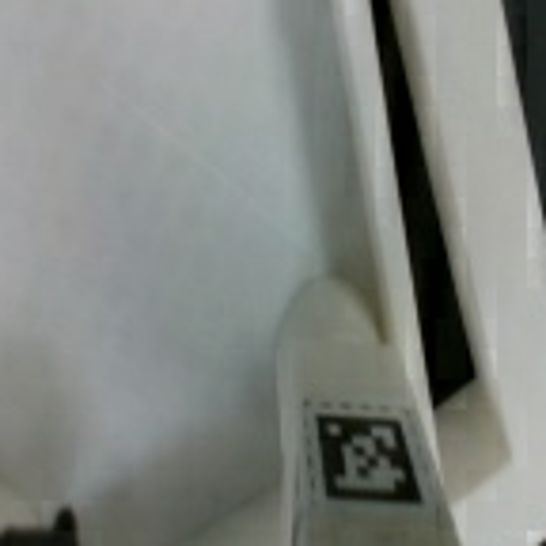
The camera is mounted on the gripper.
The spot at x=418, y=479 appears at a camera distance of 12.7 centimeters.
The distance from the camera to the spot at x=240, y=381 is 19.2 centimeters.
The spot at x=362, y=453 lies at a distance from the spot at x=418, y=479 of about 1.3 centimeters.
